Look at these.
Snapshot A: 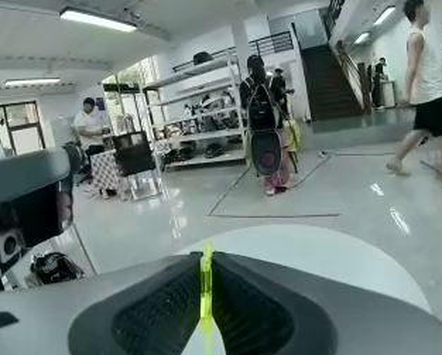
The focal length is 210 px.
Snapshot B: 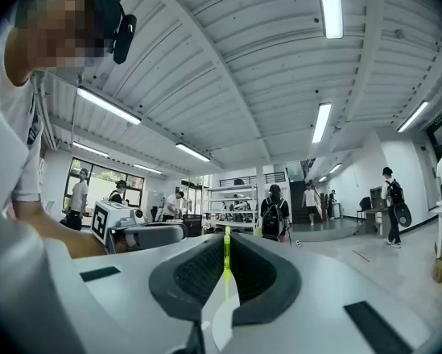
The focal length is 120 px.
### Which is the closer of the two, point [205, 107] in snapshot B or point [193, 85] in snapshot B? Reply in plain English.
I'd say point [193, 85] in snapshot B.

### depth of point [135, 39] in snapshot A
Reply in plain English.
Close to 3.49 metres.

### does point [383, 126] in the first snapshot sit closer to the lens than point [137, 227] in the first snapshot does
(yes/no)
No.

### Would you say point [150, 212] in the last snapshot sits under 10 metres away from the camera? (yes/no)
Yes.

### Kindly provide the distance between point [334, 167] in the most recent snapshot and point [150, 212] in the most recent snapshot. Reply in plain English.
Straight line: 8.54 metres.

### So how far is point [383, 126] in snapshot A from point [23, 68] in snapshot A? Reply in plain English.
Roughly 6.79 metres in a straight line.

